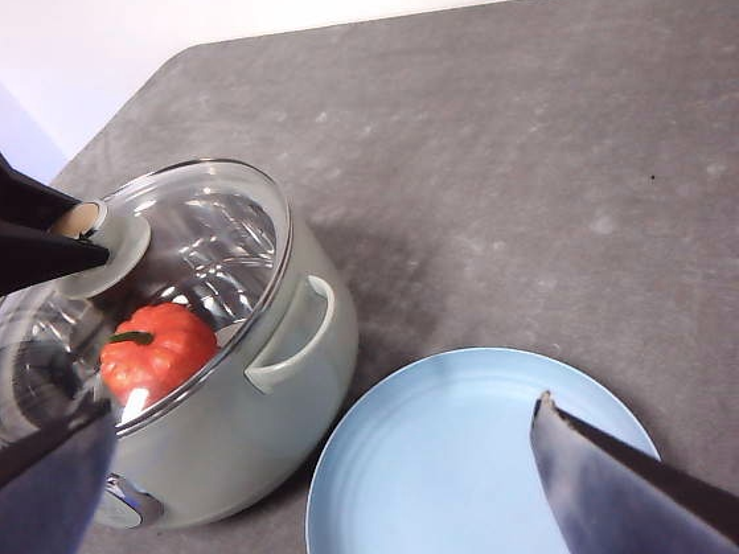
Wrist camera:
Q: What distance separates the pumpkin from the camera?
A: 39.2 centimetres.
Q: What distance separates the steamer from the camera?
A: 32.0 centimetres.
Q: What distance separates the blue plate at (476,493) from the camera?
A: 35.2 centimetres.
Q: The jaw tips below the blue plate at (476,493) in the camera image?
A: No.
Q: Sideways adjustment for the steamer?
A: Left 5.5 centimetres.
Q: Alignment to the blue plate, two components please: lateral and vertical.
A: Right 8.9 centimetres and down 16.1 centimetres.
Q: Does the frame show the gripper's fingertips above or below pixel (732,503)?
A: Above.
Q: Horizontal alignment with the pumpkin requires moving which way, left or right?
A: Left.
